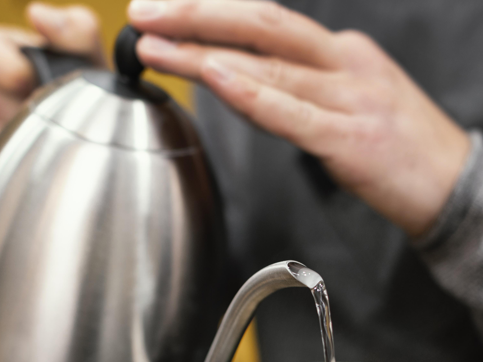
Measured in 3D, the distance from the stainless steel kettle at <87, 267> to the kettle lid at <114, 105> is 90 millimeters.
The kettle lid appears at a camera distance of 424 millimeters.
Pixel <216, 30> is more remote from the camera than pixel <100, 269> by 112 millimeters.
The stainless steel kettle at <87, 267> appears at a camera distance of 400 millimeters.
In this image, the depth of pixel <85, 299> is roughly 399 millimeters.
